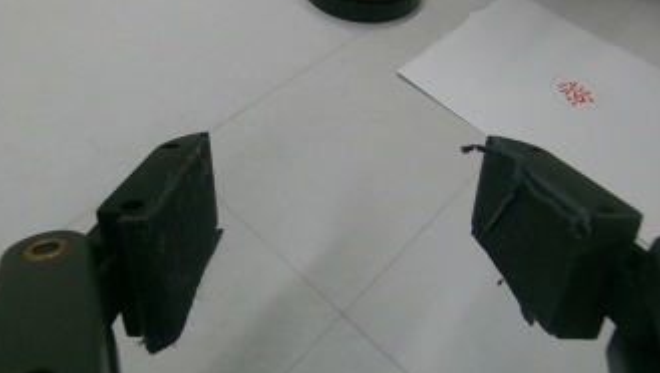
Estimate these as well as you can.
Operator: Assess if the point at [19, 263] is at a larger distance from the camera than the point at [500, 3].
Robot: No
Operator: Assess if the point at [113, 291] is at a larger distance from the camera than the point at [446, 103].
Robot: No
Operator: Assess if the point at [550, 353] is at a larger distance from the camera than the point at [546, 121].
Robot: No
